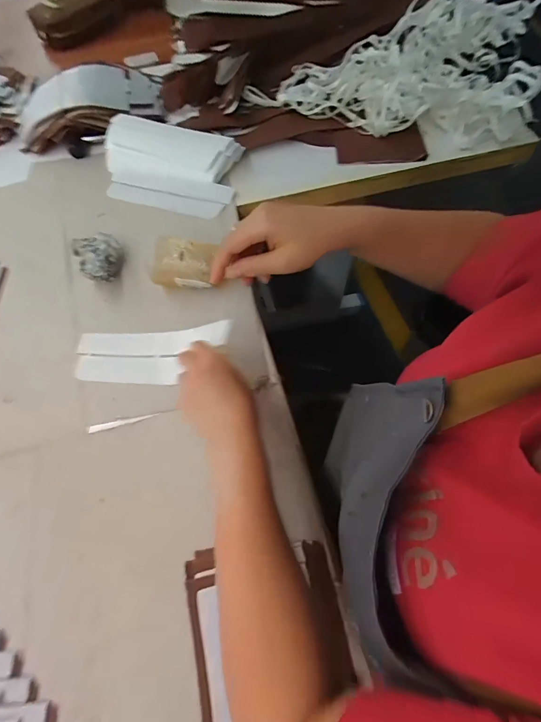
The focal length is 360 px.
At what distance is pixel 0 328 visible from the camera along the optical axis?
1.598ft

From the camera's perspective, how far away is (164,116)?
0.725 m

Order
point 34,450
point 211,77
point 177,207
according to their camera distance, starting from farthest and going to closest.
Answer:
point 211,77
point 177,207
point 34,450

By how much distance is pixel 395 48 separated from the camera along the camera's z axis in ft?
2.060

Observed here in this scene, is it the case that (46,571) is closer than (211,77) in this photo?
Yes

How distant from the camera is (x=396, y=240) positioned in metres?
0.338

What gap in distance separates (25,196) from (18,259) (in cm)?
15.4

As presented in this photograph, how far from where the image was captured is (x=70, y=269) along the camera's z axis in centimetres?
53.7

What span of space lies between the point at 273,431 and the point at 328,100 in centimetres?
62.8

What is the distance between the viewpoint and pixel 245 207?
0.589m

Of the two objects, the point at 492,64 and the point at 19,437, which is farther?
the point at 492,64

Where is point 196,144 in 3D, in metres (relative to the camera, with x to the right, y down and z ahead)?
(-0.129, -0.376, 0.616)

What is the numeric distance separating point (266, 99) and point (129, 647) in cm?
87.0

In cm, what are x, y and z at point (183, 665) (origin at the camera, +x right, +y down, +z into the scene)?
(-8.3, 28.9, 33.2)

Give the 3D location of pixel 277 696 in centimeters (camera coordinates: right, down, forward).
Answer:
(0.4, 21.0, 22.1)

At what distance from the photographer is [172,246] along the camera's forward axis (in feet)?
1.507

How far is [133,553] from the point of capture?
39.1cm

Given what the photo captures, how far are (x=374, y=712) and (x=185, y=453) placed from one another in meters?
0.336

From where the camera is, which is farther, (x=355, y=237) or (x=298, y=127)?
(x=298, y=127)

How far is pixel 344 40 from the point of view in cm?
68.9

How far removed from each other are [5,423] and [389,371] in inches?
44.53

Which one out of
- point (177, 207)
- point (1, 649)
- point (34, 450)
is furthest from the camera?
point (177, 207)

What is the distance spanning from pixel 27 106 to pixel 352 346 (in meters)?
1.101
